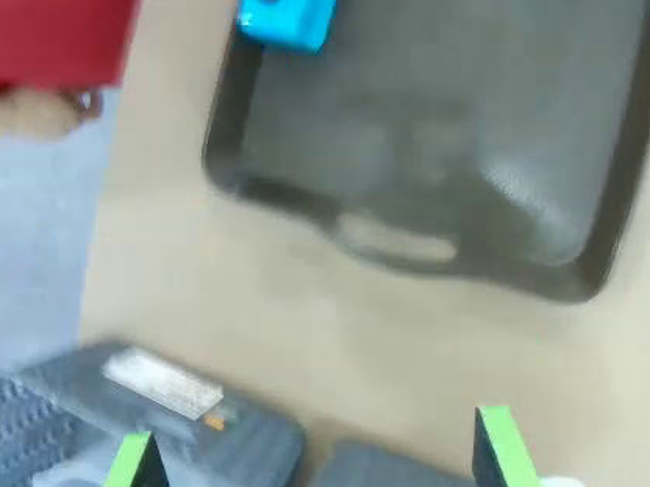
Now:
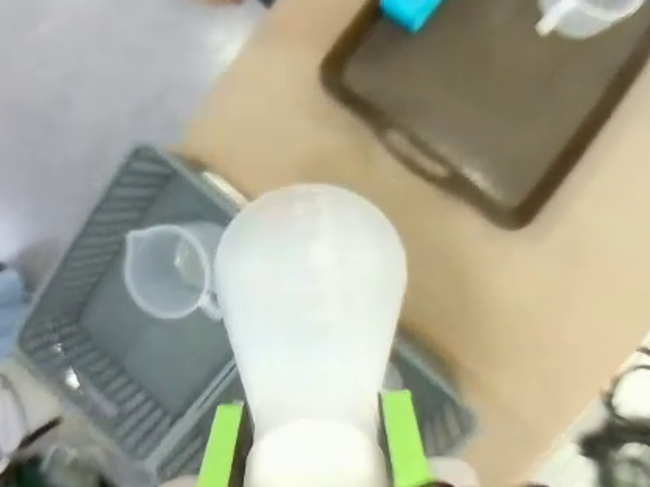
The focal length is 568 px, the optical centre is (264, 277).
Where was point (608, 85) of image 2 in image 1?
[644, 10]
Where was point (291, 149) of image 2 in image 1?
[216, 289]
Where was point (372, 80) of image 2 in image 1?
[289, 148]
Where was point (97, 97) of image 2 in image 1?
[74, 231]
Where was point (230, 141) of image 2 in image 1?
[136, 303]
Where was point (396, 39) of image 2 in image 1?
[298, 72]
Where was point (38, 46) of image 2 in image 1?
out of view
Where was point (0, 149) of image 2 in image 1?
[2, 314]
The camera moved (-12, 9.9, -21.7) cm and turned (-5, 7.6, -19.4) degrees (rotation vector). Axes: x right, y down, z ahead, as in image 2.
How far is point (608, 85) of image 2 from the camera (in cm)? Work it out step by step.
Same point in image 1: (644, 10)
Lens distortion: too large to triangulate
Depth by eye ≈ 53.0 cm
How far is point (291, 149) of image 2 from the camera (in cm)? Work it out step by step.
Same point in image 1: (216, 289)
Lens distortion: small
Without the rotation = (216, 289) rotated by (5, -7.6, 19.4) degrees = (147, 210)
Shift in x = 147 − 291 = -144 px
Pixels from centre = 147 − 264 = -117 px
Depth = (focal length × move right − pixels from centre × move ahead) / shift = (568 × (-12) − (-117) × (-21.7)) / (-144) = (-6816 − 2538.9) / (-144) = -9354.9 / (-144) = 65.0 cm
